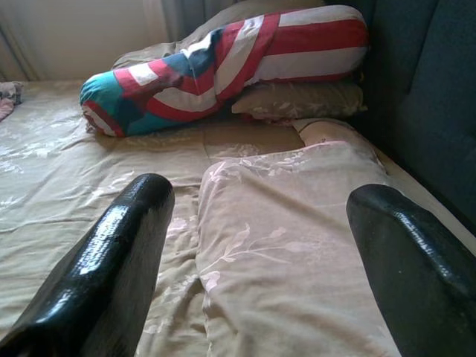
**Question:** the pillow located at <271, 102>, width
**Answer:** 103 mm

**Question:** Estimate the actual length of the pillow located at <271, 102>.
**Answer:** Estimated 393 mm.

**Question:** How far away does the pillow located at <271, 102> sit from the point where this was shot?
**Answer:** Maybe 883 mm.

